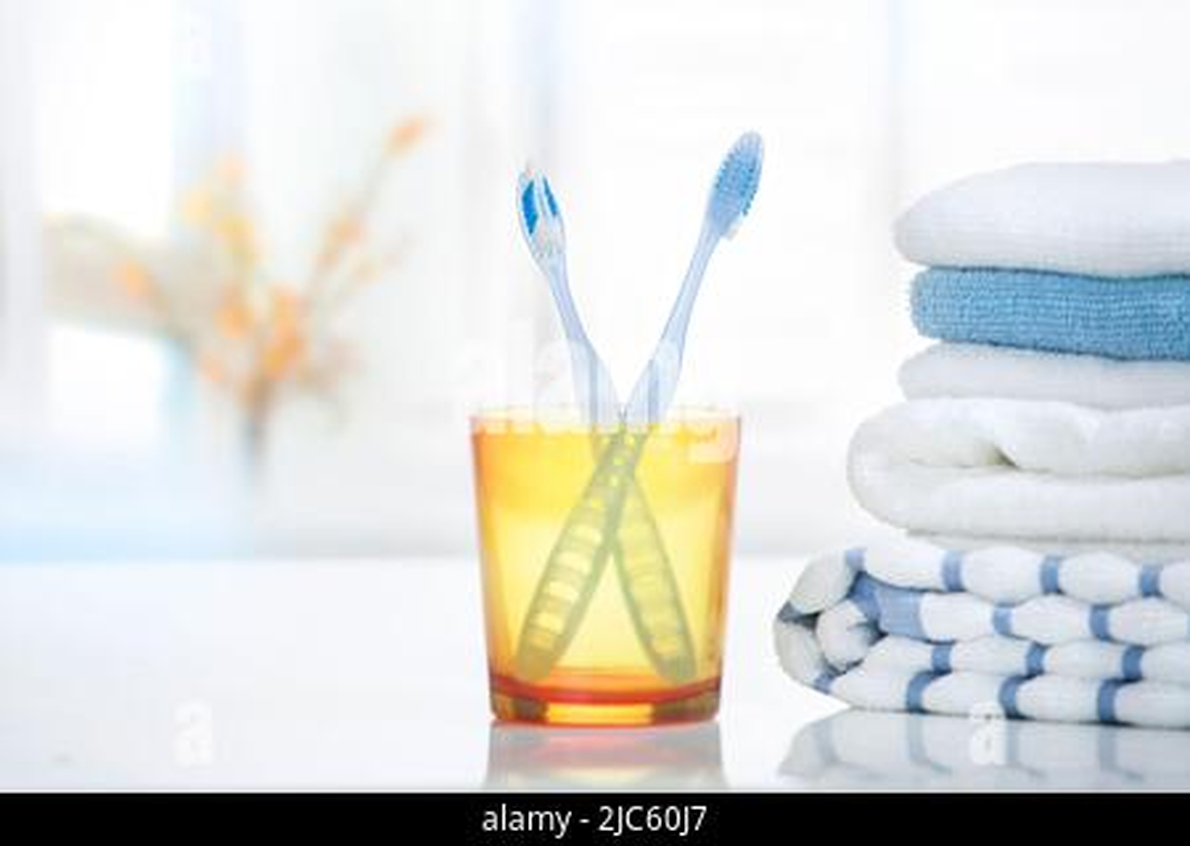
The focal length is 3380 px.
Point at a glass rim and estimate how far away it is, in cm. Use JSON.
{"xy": [577, 416], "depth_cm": 107.9}
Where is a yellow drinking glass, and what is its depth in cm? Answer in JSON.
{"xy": [633, 582], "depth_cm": 105.3}
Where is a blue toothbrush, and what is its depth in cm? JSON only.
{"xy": [628, 453], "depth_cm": 105.8}
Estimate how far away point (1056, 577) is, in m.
1.10
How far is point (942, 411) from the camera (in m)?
1.17
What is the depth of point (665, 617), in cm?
106.0
